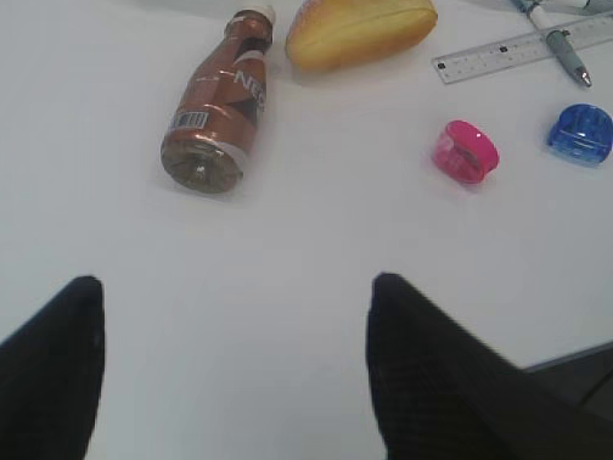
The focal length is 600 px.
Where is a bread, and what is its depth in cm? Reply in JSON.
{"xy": [365, 16], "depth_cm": 43.8}
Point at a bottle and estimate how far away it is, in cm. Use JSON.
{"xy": [208, 140], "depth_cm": 37.1}
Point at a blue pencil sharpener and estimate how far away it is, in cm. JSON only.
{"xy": [581, 134], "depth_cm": 41.1}
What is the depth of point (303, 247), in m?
0.388
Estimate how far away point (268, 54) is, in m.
0.497
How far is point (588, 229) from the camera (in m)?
0.386
